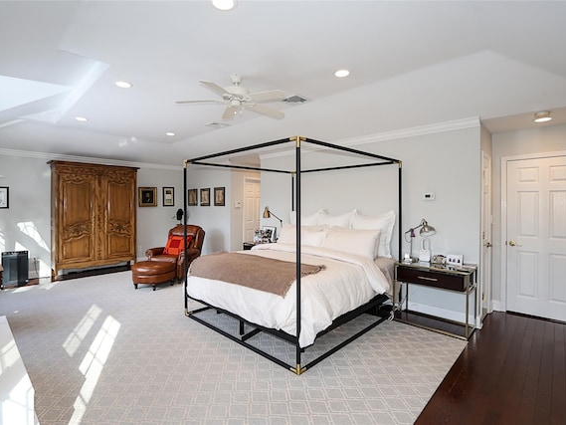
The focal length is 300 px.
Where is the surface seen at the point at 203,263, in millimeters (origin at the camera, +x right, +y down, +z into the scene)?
(-987, 629, 3782)

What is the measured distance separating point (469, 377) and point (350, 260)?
1492 mm

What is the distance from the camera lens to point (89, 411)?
7.08 feet

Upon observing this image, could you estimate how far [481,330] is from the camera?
3587 mm

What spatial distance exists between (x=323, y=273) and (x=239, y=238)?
15.8 feet

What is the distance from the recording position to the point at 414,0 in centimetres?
183

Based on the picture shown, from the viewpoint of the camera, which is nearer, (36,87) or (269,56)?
(269,56)

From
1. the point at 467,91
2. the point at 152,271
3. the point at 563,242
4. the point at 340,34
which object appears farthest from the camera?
the point at 152,271

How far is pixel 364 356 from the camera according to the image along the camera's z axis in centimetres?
295

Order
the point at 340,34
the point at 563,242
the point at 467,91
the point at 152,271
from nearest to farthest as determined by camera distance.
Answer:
the point at 340,34 < the point at 467,91 < the point at 563,242 < the point at 152,271

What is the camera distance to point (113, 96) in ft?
11.5

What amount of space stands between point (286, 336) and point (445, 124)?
322 centimetres

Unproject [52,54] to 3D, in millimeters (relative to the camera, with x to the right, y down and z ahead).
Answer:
(-1982, -1358, 2625)

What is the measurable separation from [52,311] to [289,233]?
3.47 m

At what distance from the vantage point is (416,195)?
421 cm

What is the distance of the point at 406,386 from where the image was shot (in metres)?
2.47

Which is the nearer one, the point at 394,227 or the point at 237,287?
the point at 237,287

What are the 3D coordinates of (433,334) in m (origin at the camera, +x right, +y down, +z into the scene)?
(1.71, 1.39, 3.46)

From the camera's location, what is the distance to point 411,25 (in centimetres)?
209

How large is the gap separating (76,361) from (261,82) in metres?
3.17

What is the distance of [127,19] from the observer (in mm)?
2036

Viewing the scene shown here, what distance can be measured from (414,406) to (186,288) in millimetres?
2893

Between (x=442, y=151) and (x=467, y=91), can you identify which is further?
(x=442, y=151)
